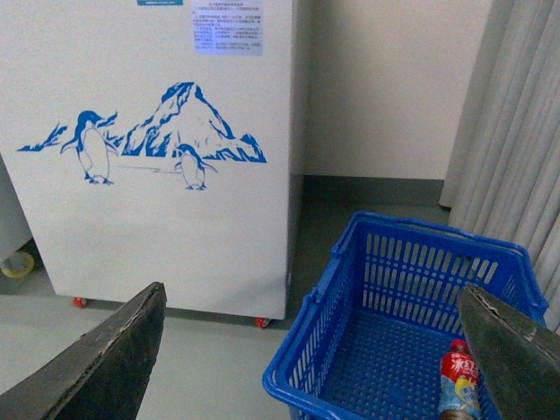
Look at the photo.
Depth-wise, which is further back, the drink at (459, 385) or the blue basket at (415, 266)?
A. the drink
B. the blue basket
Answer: B
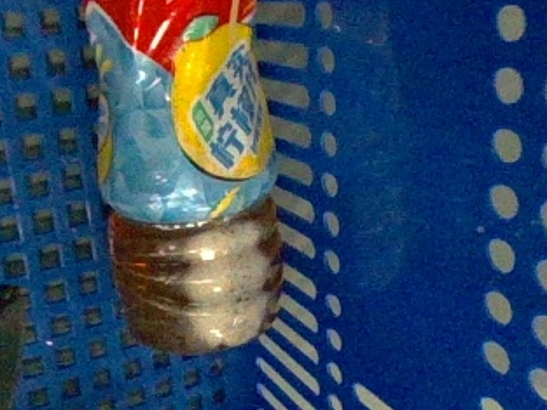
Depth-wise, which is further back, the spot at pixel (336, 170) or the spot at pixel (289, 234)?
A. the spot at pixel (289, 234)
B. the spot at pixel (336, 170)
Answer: A
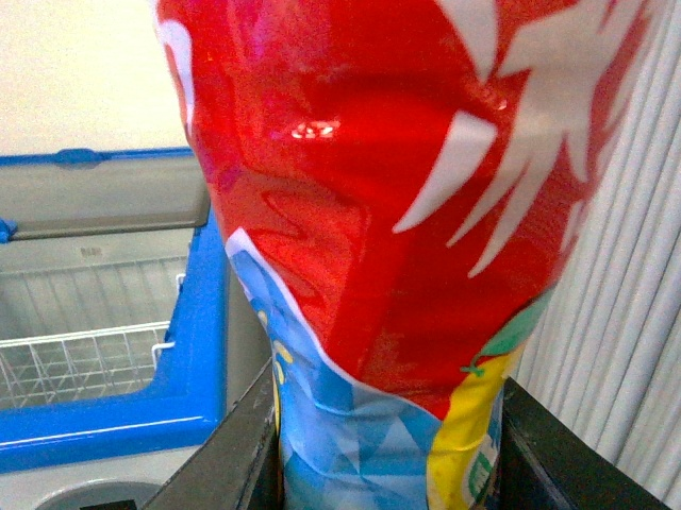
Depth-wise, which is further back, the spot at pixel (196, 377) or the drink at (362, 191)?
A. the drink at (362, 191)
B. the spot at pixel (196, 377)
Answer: B
